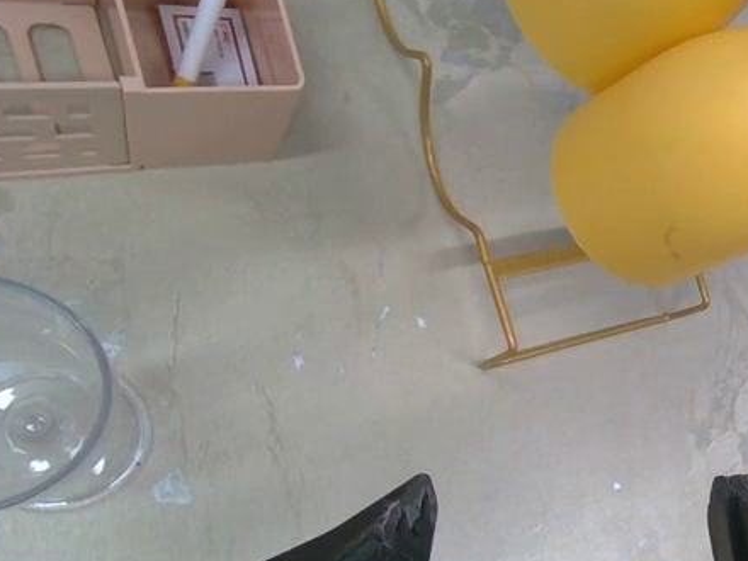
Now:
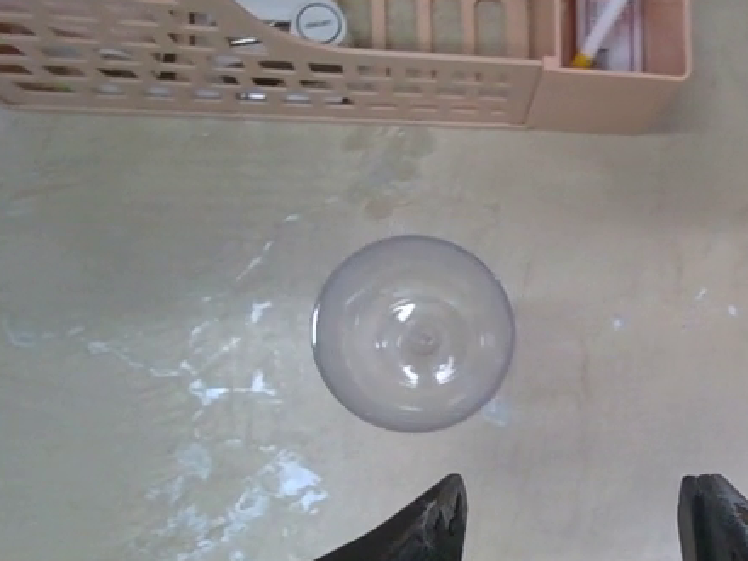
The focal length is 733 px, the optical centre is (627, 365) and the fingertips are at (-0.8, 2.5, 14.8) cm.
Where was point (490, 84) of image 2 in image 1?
[61, 116]
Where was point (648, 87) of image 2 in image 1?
[262, 102]
